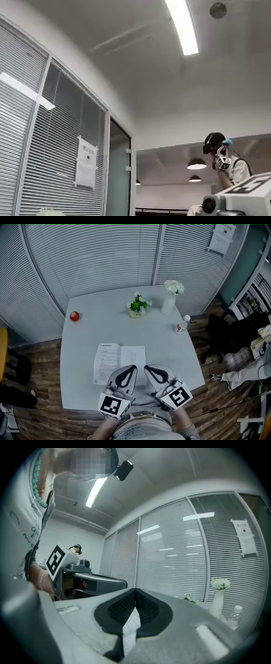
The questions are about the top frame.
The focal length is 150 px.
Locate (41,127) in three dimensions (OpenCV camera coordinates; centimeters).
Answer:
(-72.2, 11.0, 101.6)

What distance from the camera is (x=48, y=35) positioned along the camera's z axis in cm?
150.8

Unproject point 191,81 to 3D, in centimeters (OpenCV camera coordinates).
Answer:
(122.9, -59.5, 355.4)

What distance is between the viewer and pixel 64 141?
120.9cm

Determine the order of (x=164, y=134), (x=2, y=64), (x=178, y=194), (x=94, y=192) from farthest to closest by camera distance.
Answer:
(x=178, y=194), (x=164, y=134), (x=94, y=192), (x=2, y=64)

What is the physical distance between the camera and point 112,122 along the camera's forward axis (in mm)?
2431

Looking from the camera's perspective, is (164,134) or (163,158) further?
(163,158)

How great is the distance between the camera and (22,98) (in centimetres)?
92.6

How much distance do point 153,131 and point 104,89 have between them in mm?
1359

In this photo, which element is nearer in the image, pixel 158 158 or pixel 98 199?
pixel 98 199

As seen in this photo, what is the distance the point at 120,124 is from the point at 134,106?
1.033m

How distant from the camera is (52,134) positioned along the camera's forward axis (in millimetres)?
1098

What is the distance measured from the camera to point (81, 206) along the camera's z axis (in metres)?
1.111

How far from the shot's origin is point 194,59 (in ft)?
10.664

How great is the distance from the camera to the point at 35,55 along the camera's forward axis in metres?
1.229

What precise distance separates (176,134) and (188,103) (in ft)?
2.404

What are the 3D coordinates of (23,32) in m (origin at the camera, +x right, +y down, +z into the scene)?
(-0.905, -0.772, 1.124)

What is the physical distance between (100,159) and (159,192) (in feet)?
11.933

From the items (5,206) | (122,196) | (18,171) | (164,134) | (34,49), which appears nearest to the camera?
(5,206)

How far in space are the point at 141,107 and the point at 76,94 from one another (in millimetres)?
2064

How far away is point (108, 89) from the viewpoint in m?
2.529

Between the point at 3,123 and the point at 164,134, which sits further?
the point at 164,134

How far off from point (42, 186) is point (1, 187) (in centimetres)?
32.7
